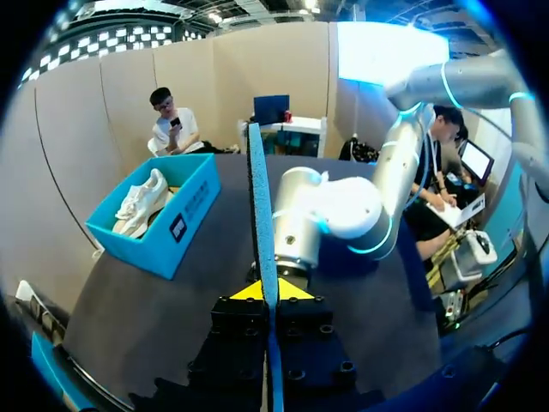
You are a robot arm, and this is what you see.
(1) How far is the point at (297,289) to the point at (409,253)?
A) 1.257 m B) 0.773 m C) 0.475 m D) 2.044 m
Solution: C
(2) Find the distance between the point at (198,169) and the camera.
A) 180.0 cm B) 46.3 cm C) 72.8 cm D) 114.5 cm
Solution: B
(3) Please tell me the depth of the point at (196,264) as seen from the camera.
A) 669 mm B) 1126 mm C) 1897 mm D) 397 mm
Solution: D
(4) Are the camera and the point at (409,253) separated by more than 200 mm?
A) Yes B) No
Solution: A
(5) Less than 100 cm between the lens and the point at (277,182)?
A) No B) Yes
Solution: B
